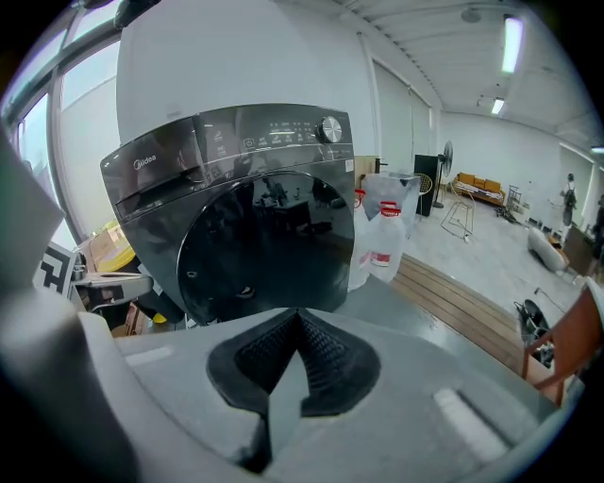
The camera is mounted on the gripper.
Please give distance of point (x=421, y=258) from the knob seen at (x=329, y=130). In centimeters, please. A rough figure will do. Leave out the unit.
162
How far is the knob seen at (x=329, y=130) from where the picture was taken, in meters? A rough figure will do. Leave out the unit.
0.28
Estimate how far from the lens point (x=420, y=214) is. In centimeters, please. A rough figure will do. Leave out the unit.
206
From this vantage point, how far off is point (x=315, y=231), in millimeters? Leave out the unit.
373
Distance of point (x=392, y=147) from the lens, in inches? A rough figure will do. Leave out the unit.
72
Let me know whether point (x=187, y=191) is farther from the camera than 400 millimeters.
no
